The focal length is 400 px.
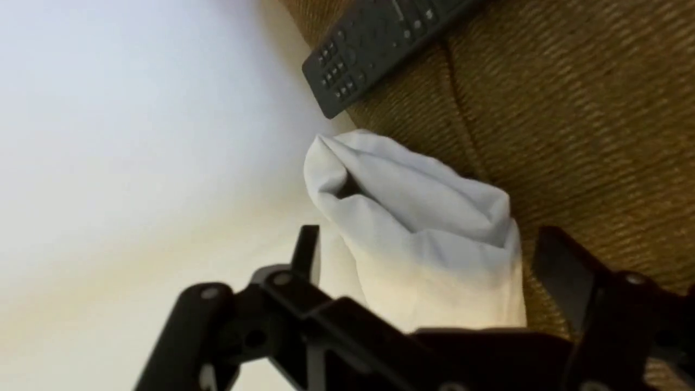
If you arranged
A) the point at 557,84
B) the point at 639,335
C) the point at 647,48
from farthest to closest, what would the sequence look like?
the point at 557,84 > the point at 647,48 > the point at 639,335

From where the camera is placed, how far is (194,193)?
1.160 feet

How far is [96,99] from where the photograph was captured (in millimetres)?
345

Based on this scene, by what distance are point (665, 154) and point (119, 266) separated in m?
0.349

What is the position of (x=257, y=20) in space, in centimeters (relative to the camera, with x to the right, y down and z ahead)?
(-10.0, -19.3, 43.5)

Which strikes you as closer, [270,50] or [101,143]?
[101,143]

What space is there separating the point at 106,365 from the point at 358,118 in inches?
10.24

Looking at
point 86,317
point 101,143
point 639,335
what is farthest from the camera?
point 101,143

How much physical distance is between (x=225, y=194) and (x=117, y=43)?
17.2cm

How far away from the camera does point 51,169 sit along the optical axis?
315 mm

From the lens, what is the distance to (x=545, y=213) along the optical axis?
0.189 meters

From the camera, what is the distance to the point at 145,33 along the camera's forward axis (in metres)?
0.382

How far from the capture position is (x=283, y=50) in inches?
17.13

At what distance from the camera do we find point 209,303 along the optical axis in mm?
102

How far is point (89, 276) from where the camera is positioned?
30.2cm

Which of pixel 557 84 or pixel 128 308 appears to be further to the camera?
pixel 128 308

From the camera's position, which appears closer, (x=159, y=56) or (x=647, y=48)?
(x=647, y=48)

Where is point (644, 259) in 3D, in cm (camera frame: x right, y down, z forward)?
(12.3, 2.6, 16.7)

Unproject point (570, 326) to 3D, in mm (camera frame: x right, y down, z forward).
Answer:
(107, 62, 193)

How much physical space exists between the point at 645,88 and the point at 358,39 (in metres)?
0.145

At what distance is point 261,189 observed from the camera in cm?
38.0

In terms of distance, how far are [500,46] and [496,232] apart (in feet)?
0.280

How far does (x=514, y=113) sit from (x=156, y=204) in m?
0.288
